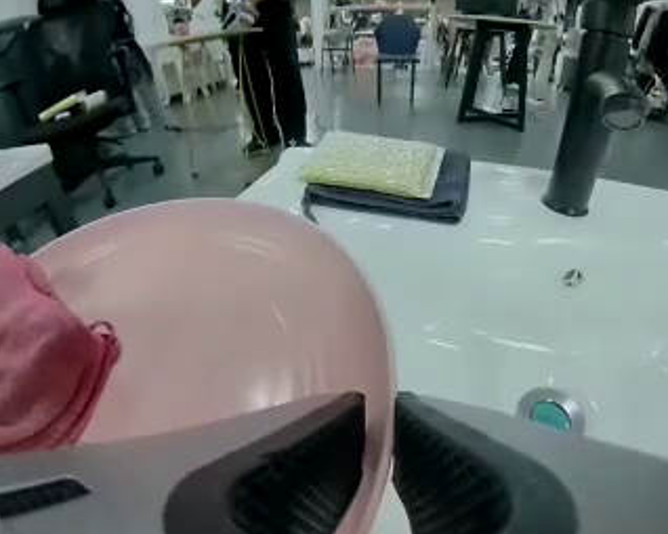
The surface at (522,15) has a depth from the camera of 1.4 m.
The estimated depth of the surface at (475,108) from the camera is 2.1 m.
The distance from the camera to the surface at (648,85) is 2.2 m.
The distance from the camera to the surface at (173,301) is 0.2 m.
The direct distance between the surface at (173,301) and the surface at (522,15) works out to 2.3 m.
